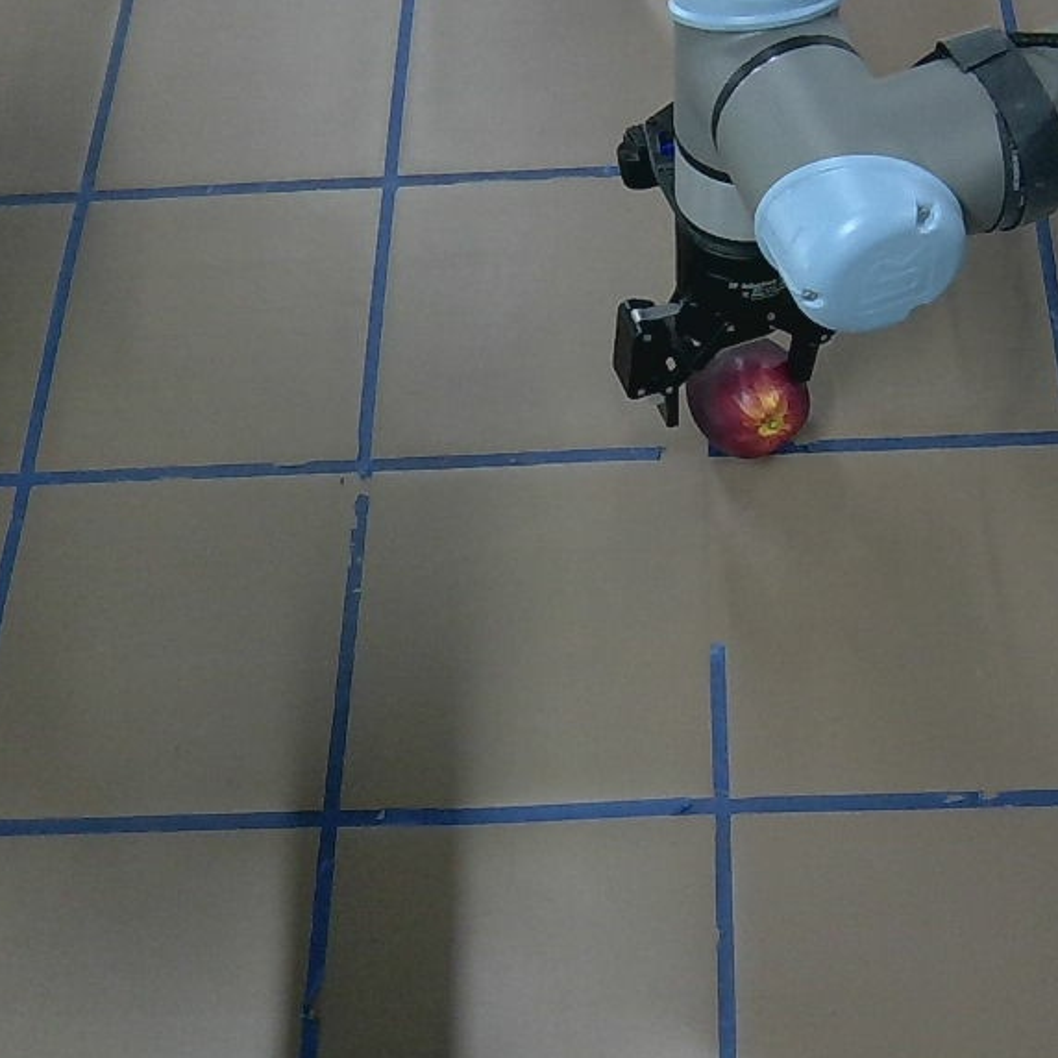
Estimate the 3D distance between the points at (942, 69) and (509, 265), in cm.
48.2
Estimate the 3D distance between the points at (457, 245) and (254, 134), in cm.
20.7
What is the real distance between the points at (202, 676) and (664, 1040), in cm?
37.1
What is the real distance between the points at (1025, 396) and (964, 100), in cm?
40.1
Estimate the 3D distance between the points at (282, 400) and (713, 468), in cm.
31.3
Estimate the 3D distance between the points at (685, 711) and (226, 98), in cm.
62.3
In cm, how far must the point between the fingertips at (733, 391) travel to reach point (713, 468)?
7.2
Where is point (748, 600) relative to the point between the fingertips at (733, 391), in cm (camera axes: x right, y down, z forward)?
1.0, 13.5, 1.2
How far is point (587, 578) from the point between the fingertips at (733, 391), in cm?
15.8
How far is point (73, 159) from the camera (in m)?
1.018
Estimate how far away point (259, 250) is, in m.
0.981
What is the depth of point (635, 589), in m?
0.844
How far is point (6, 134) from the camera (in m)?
1.038
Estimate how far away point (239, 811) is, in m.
0.799
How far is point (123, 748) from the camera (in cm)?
82.3
